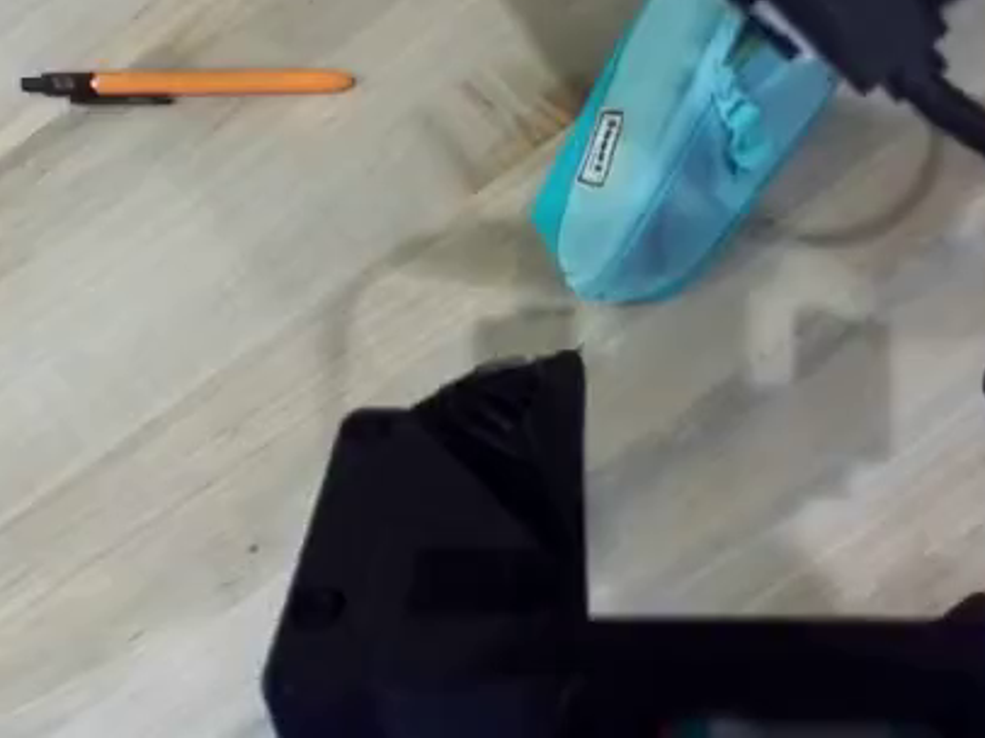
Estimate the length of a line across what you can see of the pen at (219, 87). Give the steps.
Real size: about 14.6 cm
Edges: (23, 87), (350, 87)
Apparent size = 350 - 23 = 327 px
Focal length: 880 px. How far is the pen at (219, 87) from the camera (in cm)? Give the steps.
Distance = focal length * real size / apparent size = 880 * 14.6 / 327 = 39.3 cm
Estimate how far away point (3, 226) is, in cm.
40.1
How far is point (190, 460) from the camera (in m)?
0.404
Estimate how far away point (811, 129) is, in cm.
41.1
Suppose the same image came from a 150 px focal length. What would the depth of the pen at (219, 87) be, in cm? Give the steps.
Distance = focal length * real size / apparent size = 150 * 14.6 / 327 = 6.7 cm
